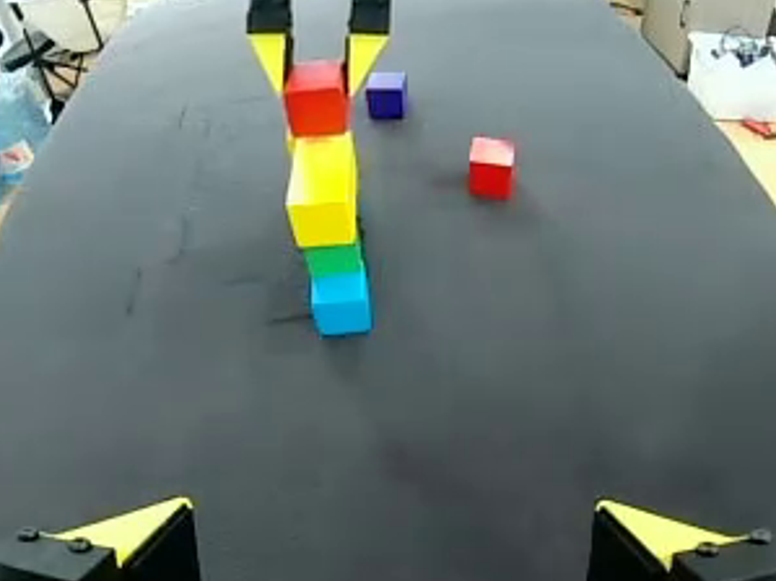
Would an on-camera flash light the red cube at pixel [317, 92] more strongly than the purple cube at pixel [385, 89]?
Yes.
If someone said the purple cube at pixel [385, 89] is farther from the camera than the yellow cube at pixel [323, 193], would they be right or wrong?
Right.
